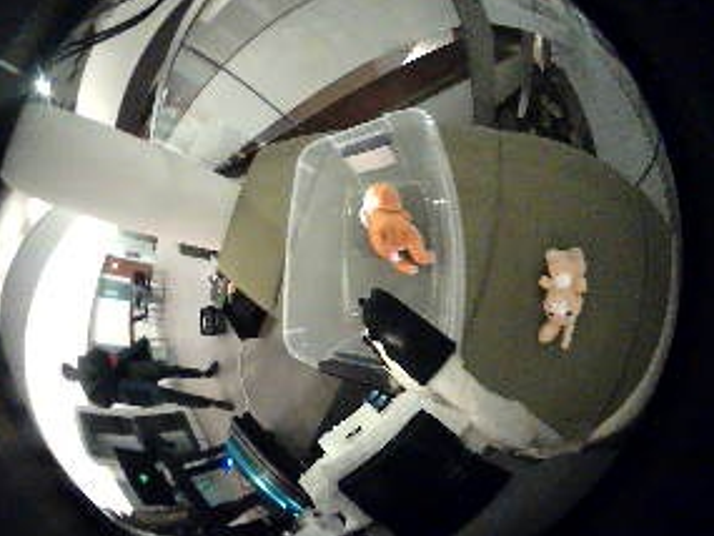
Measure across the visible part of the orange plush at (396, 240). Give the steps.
Real size ≈ 20.6 cm
Endpoints: (367, 190), (415, 273)
Size in pixels = sqrt((415 - 367)^2 + (273 - 190)^2) = 96 px
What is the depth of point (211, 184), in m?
1.045
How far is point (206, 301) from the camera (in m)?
1.974
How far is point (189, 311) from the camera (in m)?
2.303
